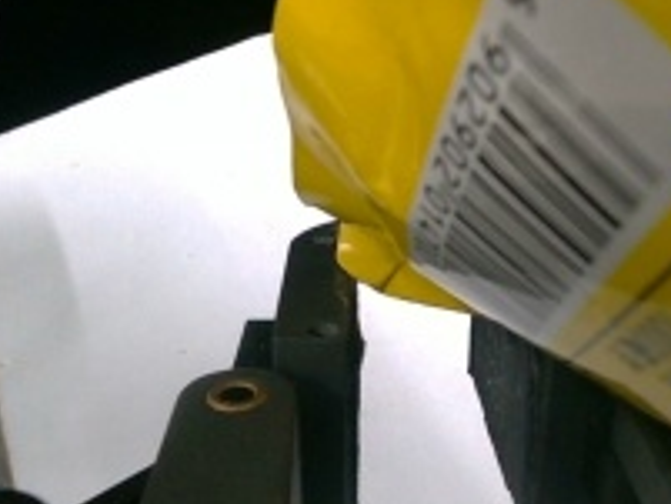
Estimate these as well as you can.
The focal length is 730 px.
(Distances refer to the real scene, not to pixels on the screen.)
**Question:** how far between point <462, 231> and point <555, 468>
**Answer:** 2.9 centimeters

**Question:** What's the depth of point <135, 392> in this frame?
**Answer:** 27.0 centimeters

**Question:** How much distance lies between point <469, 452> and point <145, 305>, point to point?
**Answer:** 14.3 centimeters

